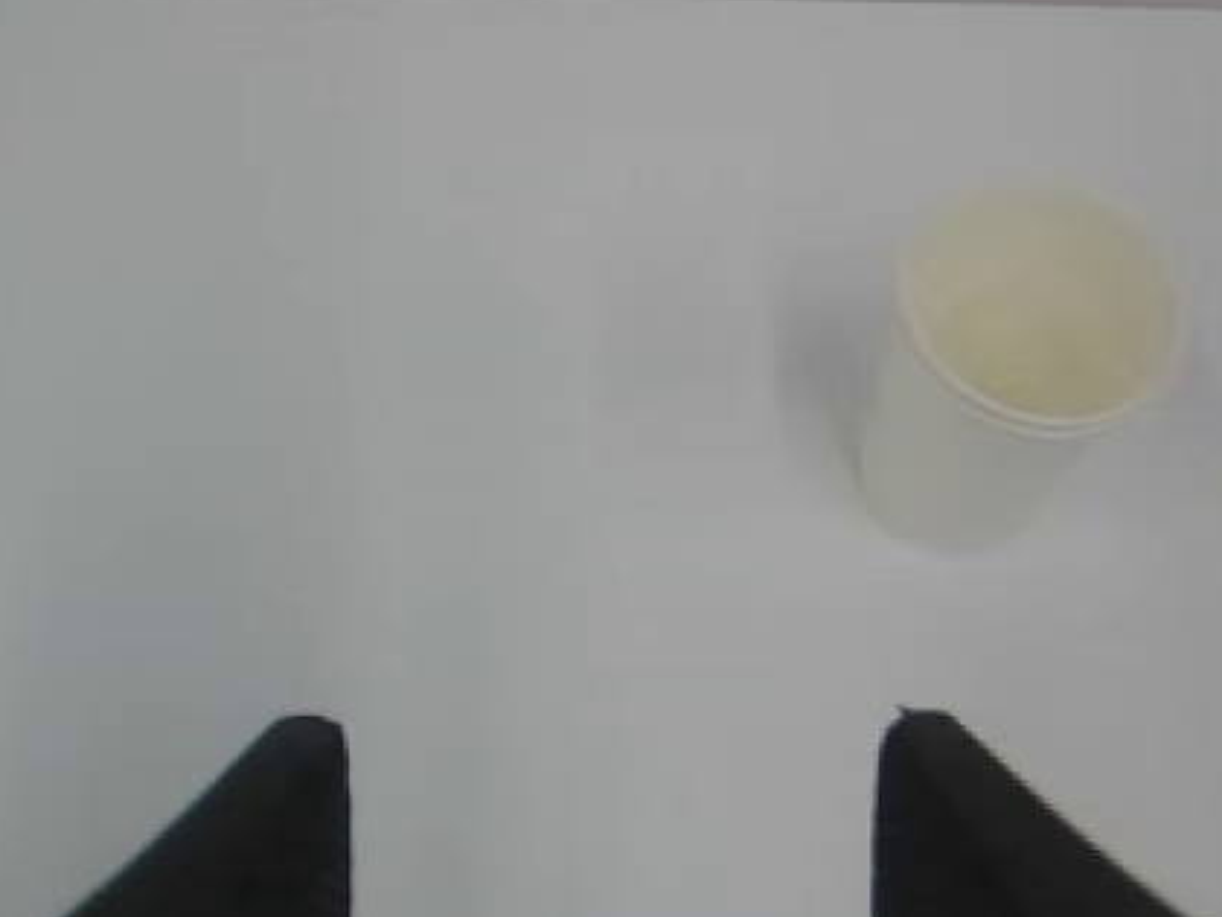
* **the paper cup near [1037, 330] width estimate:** 6 centimeters
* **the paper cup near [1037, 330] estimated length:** 10 centimeters
